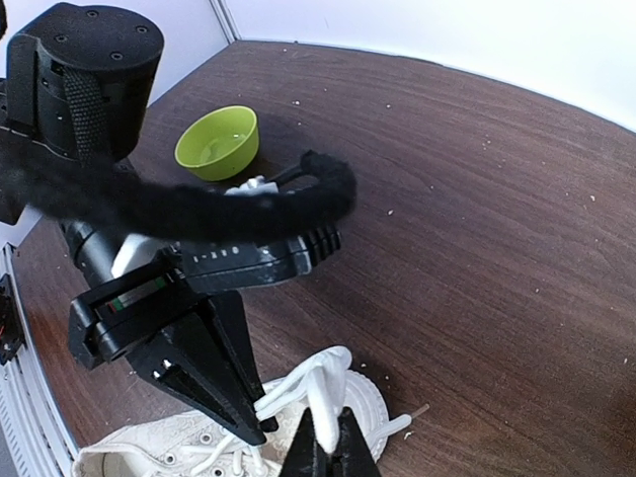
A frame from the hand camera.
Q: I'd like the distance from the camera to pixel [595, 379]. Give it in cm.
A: 19.6
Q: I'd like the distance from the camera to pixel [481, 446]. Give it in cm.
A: 20.1
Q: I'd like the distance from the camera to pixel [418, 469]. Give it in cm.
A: 20.4
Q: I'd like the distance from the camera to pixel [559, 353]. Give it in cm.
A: 21.7
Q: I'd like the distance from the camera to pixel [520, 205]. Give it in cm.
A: 30.0
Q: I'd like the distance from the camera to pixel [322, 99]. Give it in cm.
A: 47.1
